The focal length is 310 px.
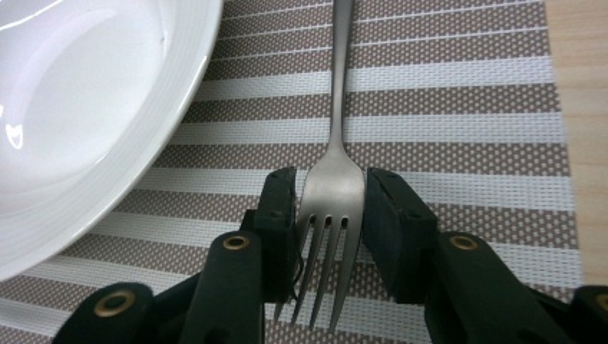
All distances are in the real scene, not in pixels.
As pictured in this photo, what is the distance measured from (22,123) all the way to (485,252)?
23.2 cm

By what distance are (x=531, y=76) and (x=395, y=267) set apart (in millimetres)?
92

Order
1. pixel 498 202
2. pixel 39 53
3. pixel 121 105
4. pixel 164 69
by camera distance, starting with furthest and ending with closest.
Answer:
pixel 39 53 > pixel 121 105 > pixel 164 69 > pixel 498 202

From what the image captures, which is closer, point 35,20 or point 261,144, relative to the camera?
point 261,144

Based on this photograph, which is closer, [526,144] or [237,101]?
[526,144]

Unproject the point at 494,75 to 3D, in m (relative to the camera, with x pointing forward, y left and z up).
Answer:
(0.115, -0.071, 0.036)

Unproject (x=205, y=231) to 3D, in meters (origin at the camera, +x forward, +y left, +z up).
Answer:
(0.130, 0.041, -0.025)

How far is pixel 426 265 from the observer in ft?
0.228

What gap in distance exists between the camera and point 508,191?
0.337ft

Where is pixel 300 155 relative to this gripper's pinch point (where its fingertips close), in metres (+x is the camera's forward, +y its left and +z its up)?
(0.015, 0.010, 0.013)

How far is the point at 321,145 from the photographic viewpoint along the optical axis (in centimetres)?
12.6

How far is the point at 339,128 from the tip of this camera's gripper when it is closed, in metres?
0.026

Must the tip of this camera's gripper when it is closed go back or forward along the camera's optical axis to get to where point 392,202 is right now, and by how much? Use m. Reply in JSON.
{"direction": "back", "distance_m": 0.038}

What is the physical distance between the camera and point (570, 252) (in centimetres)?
9.3

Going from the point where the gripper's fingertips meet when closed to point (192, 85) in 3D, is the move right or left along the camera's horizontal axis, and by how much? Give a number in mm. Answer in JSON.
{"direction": "left", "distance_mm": 47}

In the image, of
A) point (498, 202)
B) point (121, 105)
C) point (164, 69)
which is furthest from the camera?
point (121, 105)

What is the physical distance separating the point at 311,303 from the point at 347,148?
0.059 meters

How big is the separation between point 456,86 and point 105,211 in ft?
0.434

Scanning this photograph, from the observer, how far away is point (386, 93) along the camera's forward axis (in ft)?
0.410

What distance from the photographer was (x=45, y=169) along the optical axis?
0.519ft

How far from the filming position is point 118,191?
0.103 metres

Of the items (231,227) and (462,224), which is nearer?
(462,224)

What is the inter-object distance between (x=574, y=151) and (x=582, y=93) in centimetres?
2.1

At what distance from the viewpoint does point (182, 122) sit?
0.151 meters

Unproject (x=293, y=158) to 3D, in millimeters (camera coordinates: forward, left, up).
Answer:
(128, 4, 5)

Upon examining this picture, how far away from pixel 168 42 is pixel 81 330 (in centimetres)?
13.5

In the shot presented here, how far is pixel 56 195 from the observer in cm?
13.5
